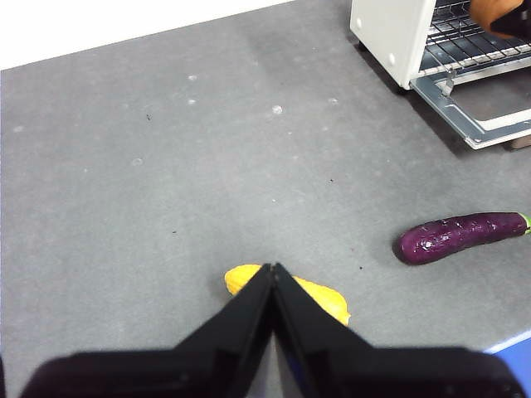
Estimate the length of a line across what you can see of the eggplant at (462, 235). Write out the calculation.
Real size ≈ 3.5 cm
Opposite edges: (457, 216), (466, 247)
Apparent size = sqrt((466 - 457)^2 + (247 - 216)^2) = 32 px
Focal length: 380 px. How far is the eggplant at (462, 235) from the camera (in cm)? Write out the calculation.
Distance = focal length * real size / apparent size = 380 * 3.5 / 32 = 41.6 cm
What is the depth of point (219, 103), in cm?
62.9
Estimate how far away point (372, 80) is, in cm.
63.7
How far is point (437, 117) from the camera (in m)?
0.569
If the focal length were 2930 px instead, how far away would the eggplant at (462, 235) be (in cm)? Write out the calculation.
Distance = focal length * real size / apparent size = 2930 * 3.5 / 32 = 320.5 cm
